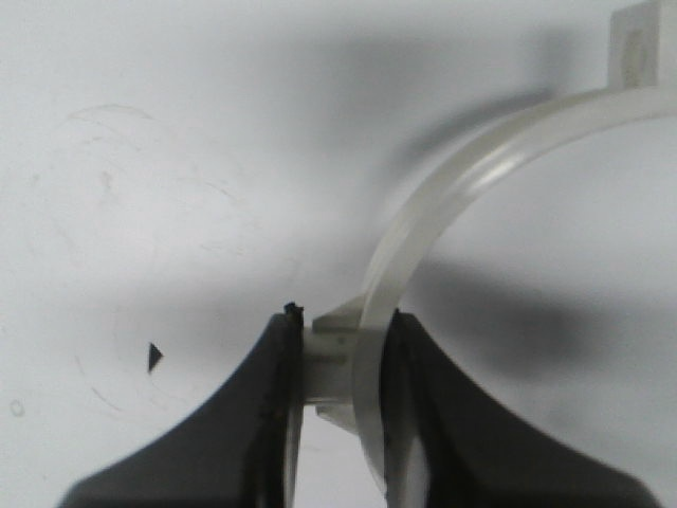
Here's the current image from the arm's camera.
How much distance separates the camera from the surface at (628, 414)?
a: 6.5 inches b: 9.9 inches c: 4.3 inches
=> a
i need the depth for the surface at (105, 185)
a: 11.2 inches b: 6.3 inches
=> b
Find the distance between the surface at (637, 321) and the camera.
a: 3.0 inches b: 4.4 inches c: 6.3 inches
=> c
